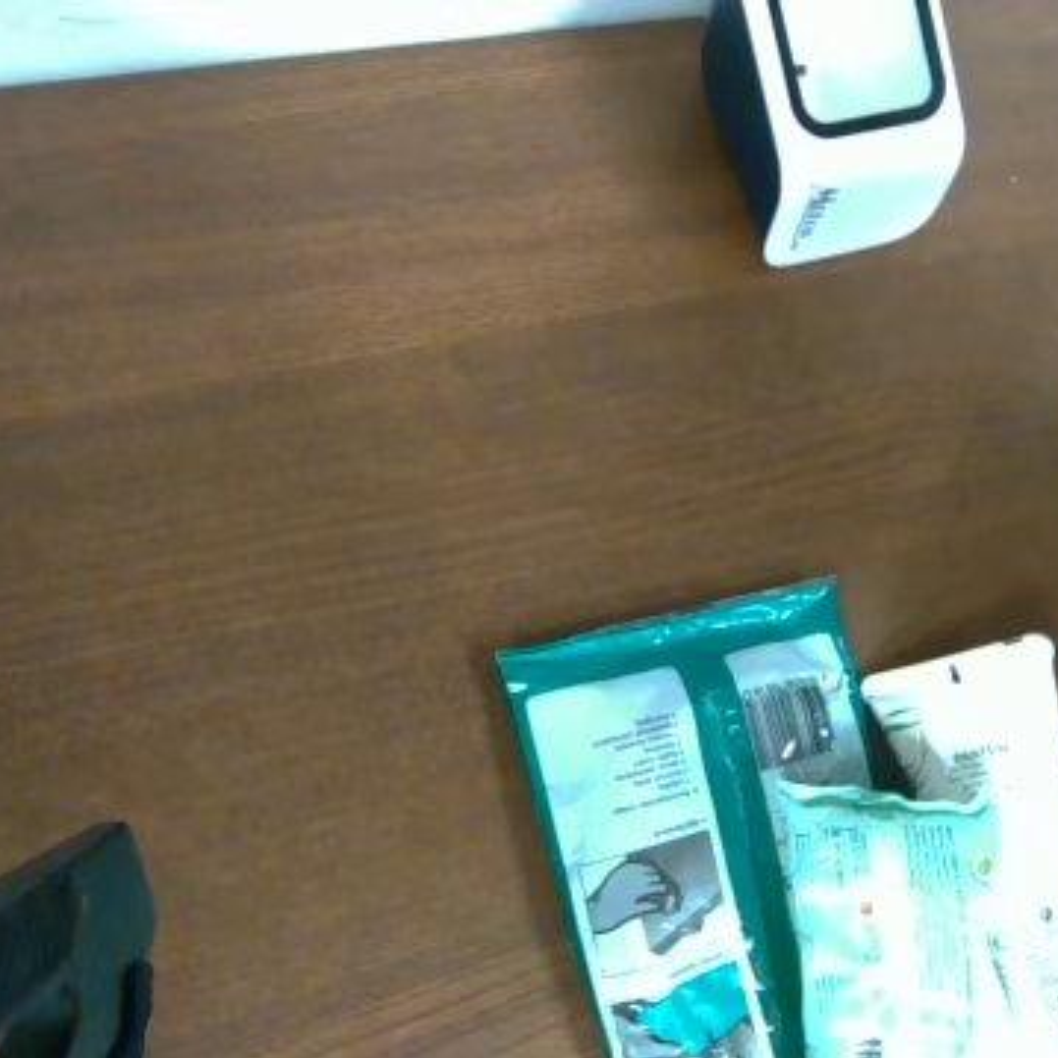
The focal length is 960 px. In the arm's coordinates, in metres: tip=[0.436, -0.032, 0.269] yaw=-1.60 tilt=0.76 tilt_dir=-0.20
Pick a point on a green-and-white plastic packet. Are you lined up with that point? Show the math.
Green-and-white plastic packet: pixel (679, 708)
Going straight down, the gripper lands at: (503, 830)
Error right in the image ≈ 0.064 m
Error up in the image ≈ 0.045 m
Image right, in the arm's axes = (cos(yaw), sin(yaw)) = (cos(-1.60), sin(-1.60)) = (-0.029, -1.000)
Image up, in the arm's axes = (-sin(yaw), cos(yaw)) = (1.000, -0.029)
Move = error right × image right + error up × image up = 0.064 × (-0.029, -1.000) + 0.045 × (1.000, -0.029) = (0.043, -0.065) m
New position = tip + move = (0.436, -0.032) + (0.043, -0.065) = (0.479, -0.097) m
Length of the move = √(0.043² + (-0.065)²) = 0.078 m
Lined up (within 0.02 m)? 0.078 ≥ 0.02, so no
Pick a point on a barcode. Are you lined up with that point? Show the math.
Barcode: pixel (791, 726)
Going straight down, the gripper lands at: (503, 830)
Error right in the image ≈ 0.109 m
Error up in the image ≈ 0.040 m
Image right, in the arm's axes = (cos(yaw), sin(yaw)) = (cos(-1.60), sin(-1.60)) = (-0.029, -1.000)
Image up, in the arm's axes = (-sin(yaw), cos(yaw)) = (1.000, -0.029)
Move = error right × image right + error up × image up = 0.109 × (-0.029, -1.000) + 0.040 × (1.000, -0.029) = (0.037, -0.110) m
New position = tip + move = (0.436, -0.032) + (0.037, -0.110) = (0.473, -0.142) m
Length of the move = √(0.037² + (-0.110)²) = 0.116 m
Lined up (within 0.02 m)? 0.116 ≥ 0.02, so no
